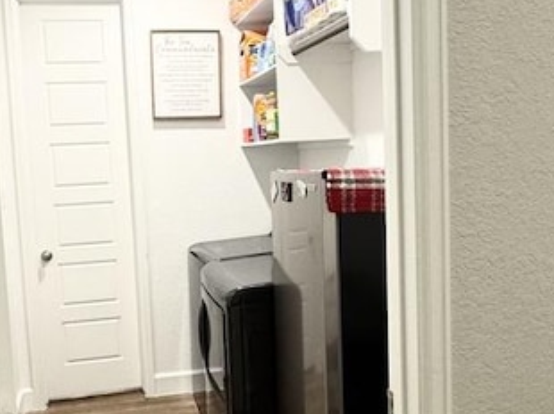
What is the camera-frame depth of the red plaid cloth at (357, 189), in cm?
159.8
